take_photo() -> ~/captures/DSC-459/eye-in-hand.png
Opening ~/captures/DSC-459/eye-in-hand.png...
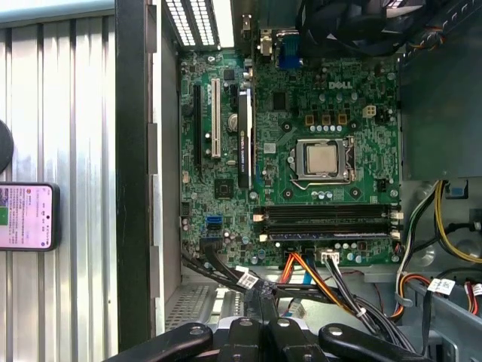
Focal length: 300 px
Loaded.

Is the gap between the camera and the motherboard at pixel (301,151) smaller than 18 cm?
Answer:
No.
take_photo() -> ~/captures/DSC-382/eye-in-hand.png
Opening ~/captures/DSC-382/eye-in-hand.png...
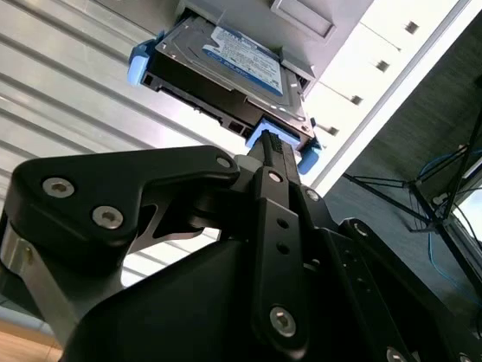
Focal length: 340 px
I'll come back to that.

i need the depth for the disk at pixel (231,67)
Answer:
About 21.1 cm from the camera.
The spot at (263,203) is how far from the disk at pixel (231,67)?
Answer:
Estimated: 13.8 cm.
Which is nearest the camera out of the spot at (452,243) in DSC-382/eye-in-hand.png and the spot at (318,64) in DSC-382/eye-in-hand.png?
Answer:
I'd say the spot at (318,64) in DSC-382/eye-in-hand.png.
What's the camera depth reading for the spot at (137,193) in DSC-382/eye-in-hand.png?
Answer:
Somewhere near 8.4 cm.
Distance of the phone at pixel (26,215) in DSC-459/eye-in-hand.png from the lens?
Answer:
Around 34.5 cm.
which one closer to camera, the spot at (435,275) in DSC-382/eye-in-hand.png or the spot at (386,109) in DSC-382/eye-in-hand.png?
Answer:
The nearer one is the spot at (386,109) in DSC-382/eye-in-hand.png.
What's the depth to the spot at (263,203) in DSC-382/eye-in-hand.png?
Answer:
It's roughly 9.7 cm from the lens.
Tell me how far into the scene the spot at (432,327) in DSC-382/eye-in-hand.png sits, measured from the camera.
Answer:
That's 8.5 cm.
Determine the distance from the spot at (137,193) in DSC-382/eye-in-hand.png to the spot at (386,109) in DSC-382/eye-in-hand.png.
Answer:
They're about 32.4 cm apart.
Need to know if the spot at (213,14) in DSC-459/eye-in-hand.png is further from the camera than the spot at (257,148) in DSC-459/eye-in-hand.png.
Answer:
No.
